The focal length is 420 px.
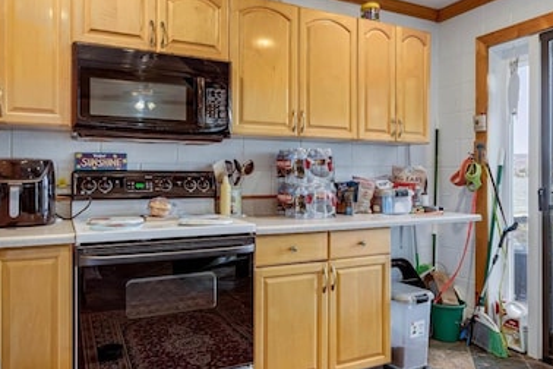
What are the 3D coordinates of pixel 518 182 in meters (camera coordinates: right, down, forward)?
(1.65, -0.02, 2.89)

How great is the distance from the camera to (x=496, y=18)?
2885mm

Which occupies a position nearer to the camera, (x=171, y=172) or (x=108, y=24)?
(x=108, y=24)

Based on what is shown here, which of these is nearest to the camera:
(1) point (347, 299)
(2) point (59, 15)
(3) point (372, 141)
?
(2) point (59, 15)

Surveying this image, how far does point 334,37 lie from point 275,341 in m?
1.76

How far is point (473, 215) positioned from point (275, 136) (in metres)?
1.37

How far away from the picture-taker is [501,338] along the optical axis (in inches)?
108

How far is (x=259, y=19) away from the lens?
2.29m

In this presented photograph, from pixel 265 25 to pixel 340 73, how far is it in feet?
1.83

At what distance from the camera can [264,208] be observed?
2679 mm

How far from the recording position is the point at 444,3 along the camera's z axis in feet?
10.4

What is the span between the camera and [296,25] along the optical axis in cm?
239

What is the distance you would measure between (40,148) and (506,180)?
2914 millimetres

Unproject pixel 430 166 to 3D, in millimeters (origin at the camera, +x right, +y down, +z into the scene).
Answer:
(1217, -149, 3325)

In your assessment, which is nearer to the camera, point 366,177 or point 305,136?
point 305,136

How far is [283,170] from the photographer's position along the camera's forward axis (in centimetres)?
253

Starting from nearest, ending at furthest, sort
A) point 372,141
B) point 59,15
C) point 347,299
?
point 59,15, point 347,299, point 372,141

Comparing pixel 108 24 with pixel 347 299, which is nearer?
pixel 108 24

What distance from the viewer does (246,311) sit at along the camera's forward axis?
1991mm

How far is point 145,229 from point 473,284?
2375 mm

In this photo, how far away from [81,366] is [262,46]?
1.77m

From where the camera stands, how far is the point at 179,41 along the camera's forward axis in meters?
2.08

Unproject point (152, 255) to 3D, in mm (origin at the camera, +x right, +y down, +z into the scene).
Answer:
(-516, 293, 1743)
